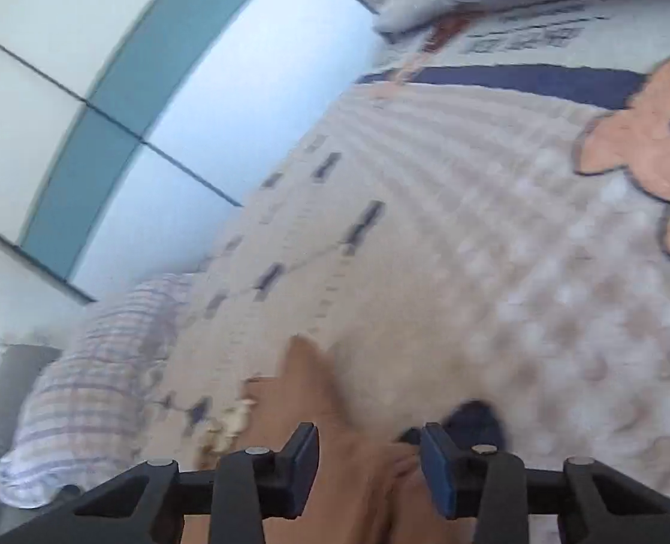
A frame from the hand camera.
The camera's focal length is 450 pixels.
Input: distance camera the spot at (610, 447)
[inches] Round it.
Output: The spot at (610, 447) sits 4 inches from the camera.
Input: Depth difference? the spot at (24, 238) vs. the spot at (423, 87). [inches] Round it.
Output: Seen from the camera, the spot at (24, 238) lies further off than the spot at (423, 87) by about 44 inches.
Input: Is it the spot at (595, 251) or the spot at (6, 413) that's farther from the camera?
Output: Between the spot at (595, 251) and the spot at (6, 413), the more distant from the lens is the spot at (6, 413).
